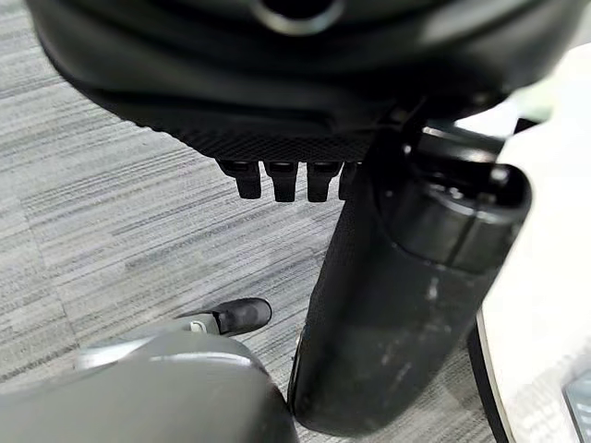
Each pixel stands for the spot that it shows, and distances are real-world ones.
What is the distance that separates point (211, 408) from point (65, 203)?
2.195ft

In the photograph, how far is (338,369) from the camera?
0.216 feet

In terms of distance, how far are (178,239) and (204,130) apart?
0.569 m

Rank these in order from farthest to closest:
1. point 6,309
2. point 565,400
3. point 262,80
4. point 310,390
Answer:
1. point 6,309
2. point 565,400
3. point 310,390
4. point 262,80

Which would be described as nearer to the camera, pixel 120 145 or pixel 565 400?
pixel 565 400

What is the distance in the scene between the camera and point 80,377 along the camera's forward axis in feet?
0.407

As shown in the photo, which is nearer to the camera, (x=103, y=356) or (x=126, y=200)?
(x=103, y=356)

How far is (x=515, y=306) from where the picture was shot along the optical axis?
0.267 metres

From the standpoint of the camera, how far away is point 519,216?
0.044m

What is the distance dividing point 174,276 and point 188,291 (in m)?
0.042

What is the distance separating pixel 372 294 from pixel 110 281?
2.086 ft

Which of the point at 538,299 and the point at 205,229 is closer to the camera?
the point at 538,299

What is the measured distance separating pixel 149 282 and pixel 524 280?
598mm

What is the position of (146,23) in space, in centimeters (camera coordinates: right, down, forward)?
(-2.5, -3.2, 4.2)

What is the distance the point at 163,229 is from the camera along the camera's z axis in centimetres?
57.8

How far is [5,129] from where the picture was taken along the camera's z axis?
22.20 inches

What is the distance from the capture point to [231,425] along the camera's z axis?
0.082m

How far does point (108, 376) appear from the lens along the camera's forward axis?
0.121 metres

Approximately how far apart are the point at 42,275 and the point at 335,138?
692 mm

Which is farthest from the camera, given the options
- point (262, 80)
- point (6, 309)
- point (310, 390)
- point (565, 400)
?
point (6, 309)

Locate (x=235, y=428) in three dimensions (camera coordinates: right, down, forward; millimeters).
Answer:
(-22, 57, 82)

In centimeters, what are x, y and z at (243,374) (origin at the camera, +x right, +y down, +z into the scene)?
(-2.3, 4.8, 9.7)

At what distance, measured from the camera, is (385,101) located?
0.052 metres
